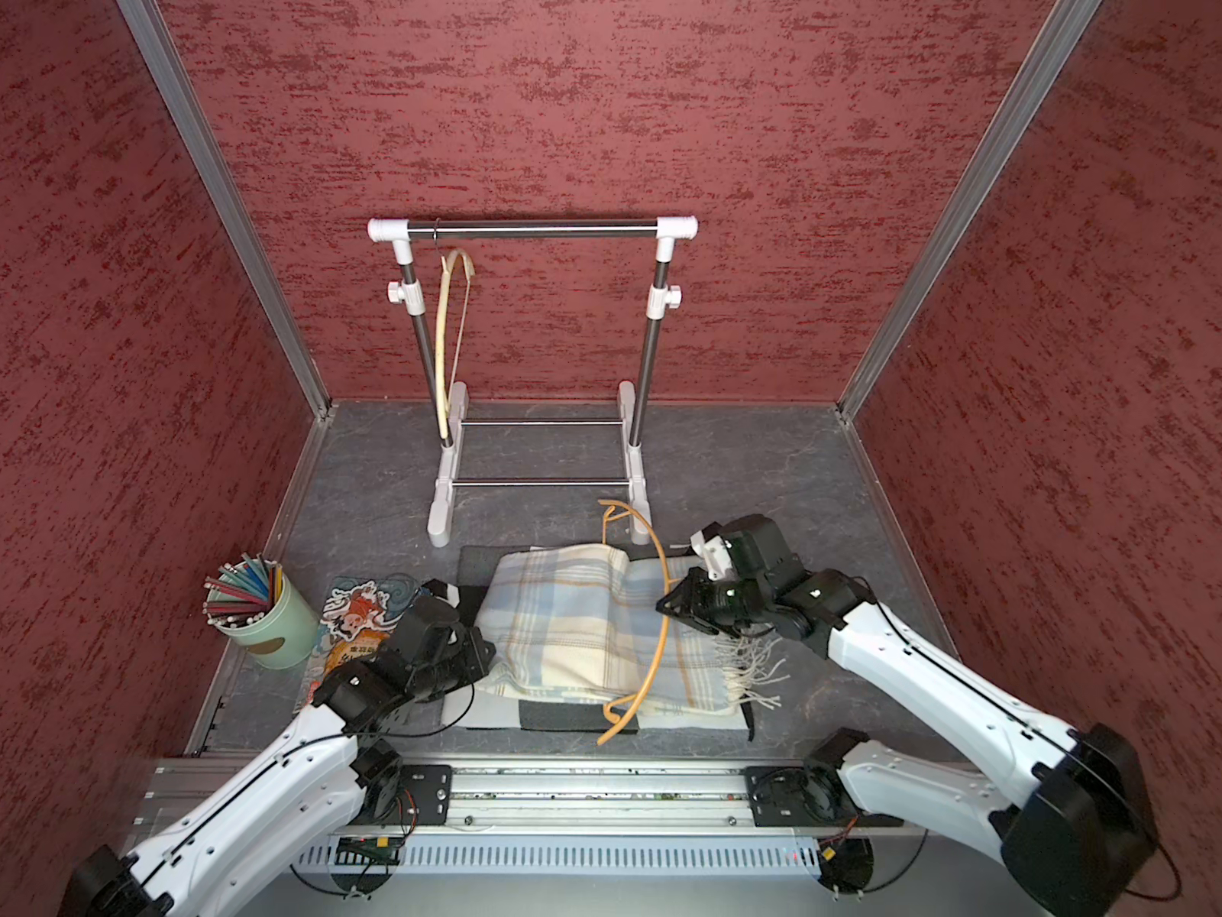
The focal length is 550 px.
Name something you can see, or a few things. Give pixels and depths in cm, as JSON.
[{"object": "aluminium front rail", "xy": [497, 799], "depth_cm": 76.8}]
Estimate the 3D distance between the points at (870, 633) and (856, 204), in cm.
73.4
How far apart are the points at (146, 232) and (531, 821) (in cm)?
94.7
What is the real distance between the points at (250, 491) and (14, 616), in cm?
45.3
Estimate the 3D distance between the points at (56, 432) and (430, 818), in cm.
64.9
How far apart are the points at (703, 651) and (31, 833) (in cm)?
83.4
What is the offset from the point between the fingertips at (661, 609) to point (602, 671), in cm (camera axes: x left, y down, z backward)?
8.6, 8.3, 1.5
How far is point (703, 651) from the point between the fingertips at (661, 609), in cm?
12.6
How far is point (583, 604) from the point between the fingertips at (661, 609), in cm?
13.2
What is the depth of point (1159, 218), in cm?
62.5
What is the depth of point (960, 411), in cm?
93.6
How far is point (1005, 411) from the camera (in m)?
0.837
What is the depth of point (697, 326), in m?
1.119
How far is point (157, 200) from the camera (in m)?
0.766
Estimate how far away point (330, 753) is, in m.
0.530
